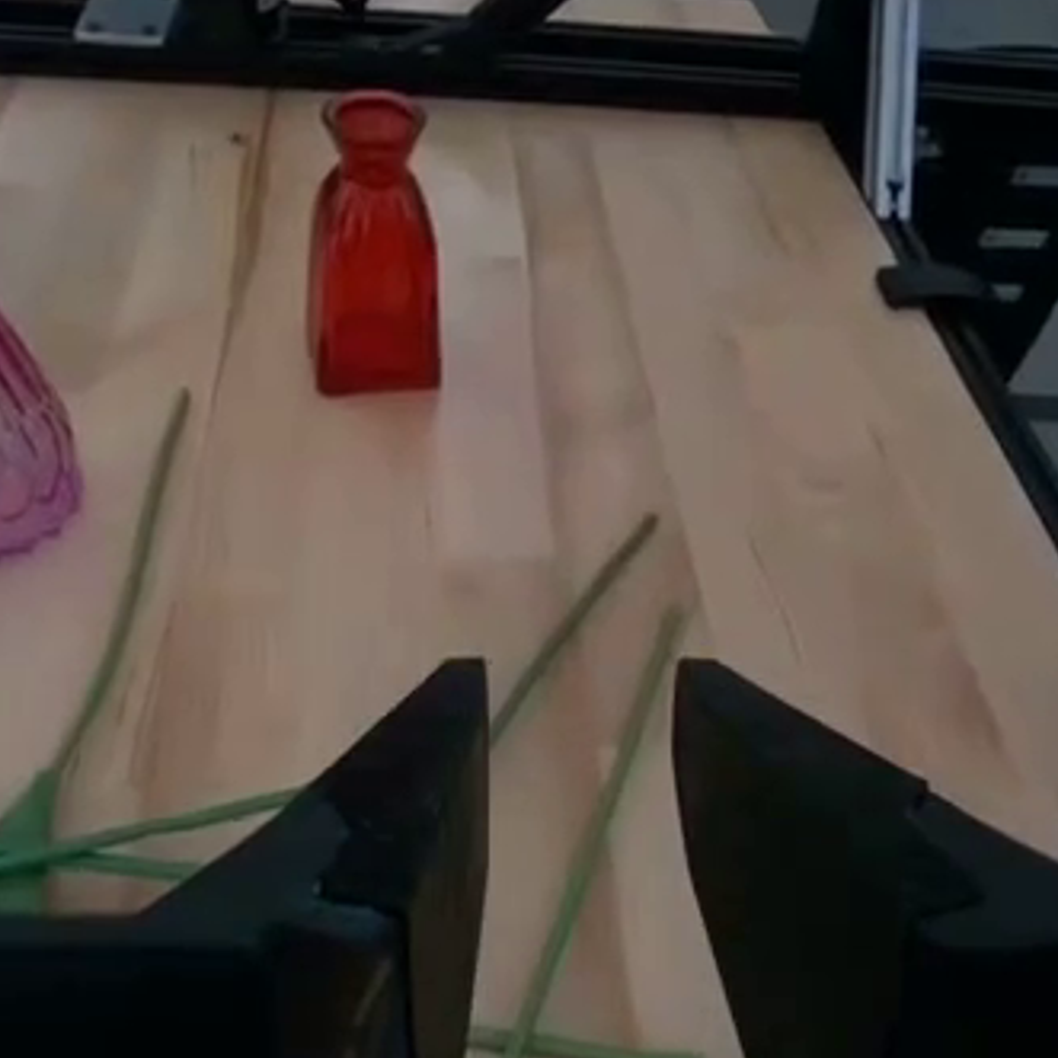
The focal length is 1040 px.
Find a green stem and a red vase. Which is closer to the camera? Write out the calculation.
Green stem: at (586, 864), depth ≈ 30.5 cm
Red vase: at (372, 314), depth ≈ 40.8 cm
Compare the depths: 30.5 < 40.8
Closer: green stem
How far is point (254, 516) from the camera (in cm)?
38.3
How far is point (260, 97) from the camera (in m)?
0.596
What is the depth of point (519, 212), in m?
0.536
